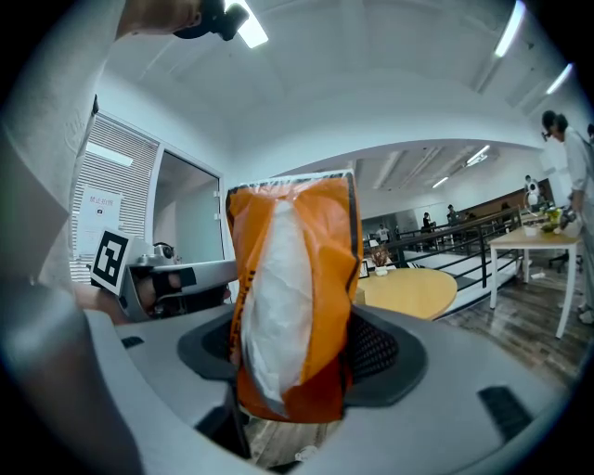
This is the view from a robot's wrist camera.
Prompt: Does the point at (380, 159) lie beyond 8 m of the camera? True or false?
Response: false

Prompt: What depth does the camera see the point at (394, 148) at? Reply in plain English.
Response: 1.17 m from the camera.

Prompt: Camera distance of the point at (268, 170)? Reply in plain English.
Response: Roughly 1.51 m.

